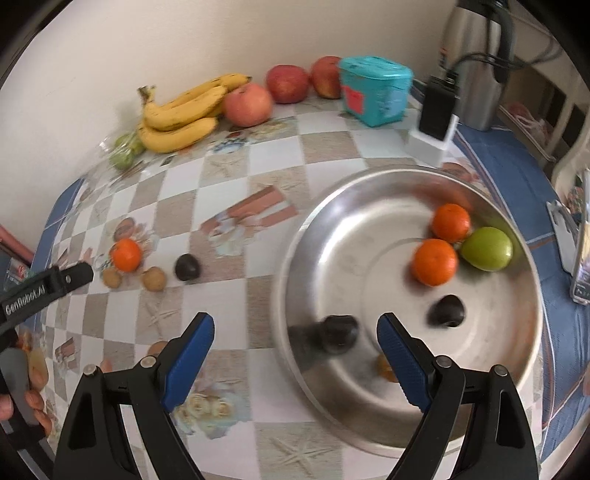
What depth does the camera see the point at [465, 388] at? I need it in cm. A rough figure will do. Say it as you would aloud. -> five centimetres
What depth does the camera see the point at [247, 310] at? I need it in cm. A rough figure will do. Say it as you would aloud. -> eighteen centimetres
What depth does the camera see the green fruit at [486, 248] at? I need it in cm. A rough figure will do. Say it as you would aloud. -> fourteen centimetres
